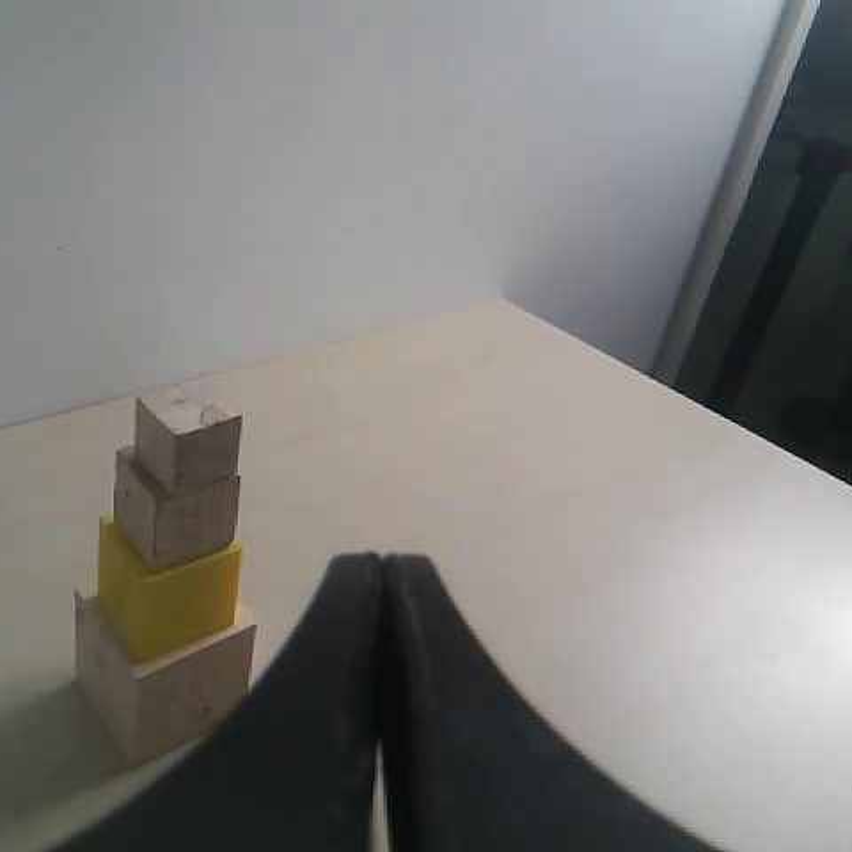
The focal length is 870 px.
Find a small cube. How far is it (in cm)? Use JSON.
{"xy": [189, 435], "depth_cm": 43.1}
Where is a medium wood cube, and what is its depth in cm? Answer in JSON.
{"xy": [173, 531], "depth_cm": 45.8}
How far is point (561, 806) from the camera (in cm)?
6.4
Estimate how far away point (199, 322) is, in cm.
87.0
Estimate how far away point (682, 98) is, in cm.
129.4
